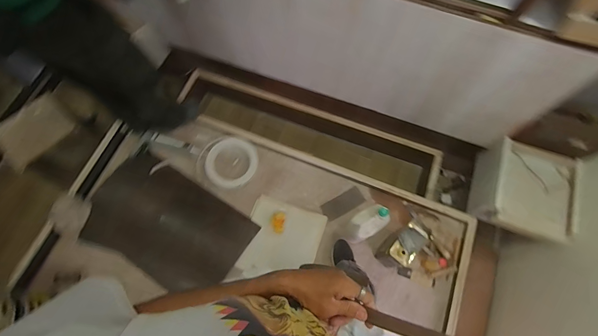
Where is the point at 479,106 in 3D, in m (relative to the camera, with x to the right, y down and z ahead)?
(0.789, -0.267, 1.348)

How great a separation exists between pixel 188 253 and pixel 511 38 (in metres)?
1.55

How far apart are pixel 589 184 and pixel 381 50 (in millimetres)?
1045

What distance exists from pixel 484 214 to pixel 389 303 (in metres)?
0.61

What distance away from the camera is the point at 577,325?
3.998 feet

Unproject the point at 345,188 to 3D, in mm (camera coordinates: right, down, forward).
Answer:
(226, 99, 1515)

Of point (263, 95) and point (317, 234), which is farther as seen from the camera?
point (263, 95)

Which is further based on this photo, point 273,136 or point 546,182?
point 273,136

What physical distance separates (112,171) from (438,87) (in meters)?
1.61

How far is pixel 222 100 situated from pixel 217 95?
44mm

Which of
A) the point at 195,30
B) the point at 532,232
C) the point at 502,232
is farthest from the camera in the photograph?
the point at 502,232

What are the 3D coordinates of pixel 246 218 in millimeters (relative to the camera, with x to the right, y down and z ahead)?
(-249, 240, 1465)

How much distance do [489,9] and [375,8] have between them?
384 mm

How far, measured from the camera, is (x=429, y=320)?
1.37 metres

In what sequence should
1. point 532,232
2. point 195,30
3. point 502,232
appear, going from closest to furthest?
point 532,232 → point 195,30 → point 502,232

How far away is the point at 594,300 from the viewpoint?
1.17 meters

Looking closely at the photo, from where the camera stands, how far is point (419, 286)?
4.615ft

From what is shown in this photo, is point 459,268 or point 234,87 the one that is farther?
point 234,87

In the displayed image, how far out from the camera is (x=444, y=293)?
138.1 centimetres

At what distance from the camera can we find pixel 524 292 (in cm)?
151.6

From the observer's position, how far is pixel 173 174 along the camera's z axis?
1533 millimetres

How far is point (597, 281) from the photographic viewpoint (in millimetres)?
1175

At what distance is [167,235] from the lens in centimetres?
143.0
